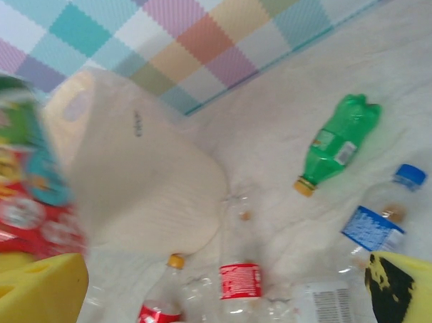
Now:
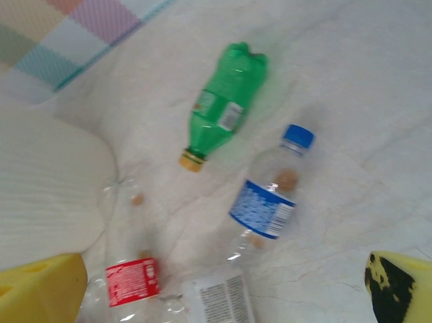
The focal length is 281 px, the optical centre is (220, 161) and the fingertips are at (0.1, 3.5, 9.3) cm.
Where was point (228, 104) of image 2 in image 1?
[345, 142]
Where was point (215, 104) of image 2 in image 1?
[333, 141]
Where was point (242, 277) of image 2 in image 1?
[348, 291]
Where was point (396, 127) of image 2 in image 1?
out of view
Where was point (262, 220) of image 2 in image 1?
[375, 240]
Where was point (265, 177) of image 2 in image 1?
[377, 206]
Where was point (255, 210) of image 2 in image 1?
[369, 232]
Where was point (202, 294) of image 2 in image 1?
[315, 297]
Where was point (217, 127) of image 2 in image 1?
[333, 161]
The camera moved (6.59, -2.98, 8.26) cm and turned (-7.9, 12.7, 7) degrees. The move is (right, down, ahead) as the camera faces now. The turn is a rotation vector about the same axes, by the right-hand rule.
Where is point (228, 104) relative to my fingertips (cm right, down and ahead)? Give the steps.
Match in image 1: (345, 142)
Lens distortion: small
Without the rotation = (345, 142) rotated by (7.9, -12.7, -7) degrees = (273, 94)
Shift in x = 273 - 228 = 45 px
Pixels from centre = 273 - 220 = 53 px
Depth = (focal length * move right - pixels from centre * move ahead) / shift = (281 * 6.59 - 53 * 8.26) / 45 = (1851.79 - 437.78) / 45 = 1414.01 / 45 = 31.4 cm
Right of the camera = (x - centre x) * depth / focal length = (228 - 220) * 31.4 / 281 = 0.9 cm
Down from the camera = (y - centre y) * depth / focal length = (104 - 161) * 31.4 / 281 = -6.4 cm
From the fingertips = (right, down, depth) - fingertips = (0.9, -6.4, 31.4) - (0.1, 3.5, 9.3) = (0.8, -9.9, 22.1) cm
Between the fingers? no
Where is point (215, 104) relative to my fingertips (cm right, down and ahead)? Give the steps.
Match in image 1: (333, 141)
Lens distortion: small
Without the rotation = (333, 141) rotated by (7.9, -12.7, -7) degrees = (262, 94)
Shift in x = 262 - 215 = 47 px
Pixels from centre = 262 - 220 = 42 px
Depth = (focal length * move right - pixels from centre * move ahead) / shift = (281 * 6.59 - 42 * 8.26) / 47 = (1851.79 - 346.92) / 47 = 1504.87 / 47 = 32.0 cm
Right of the camera = (x - centre x) * depth / focal length = (215 - 220) * 32.0 / 281 = -0.6 cm
Down from the camera = (y - centre y) * depth / focal length = (104 - 161) * 32.0 / 281 = -6.5 cm
From the fingertips = (right, down, depth) - fingertips = (-0.6, -6.5, 32.0) - (0.1, 3.5, 9.3) = (-0.7, -10.0, 22.7) cm
Between the fingers? no
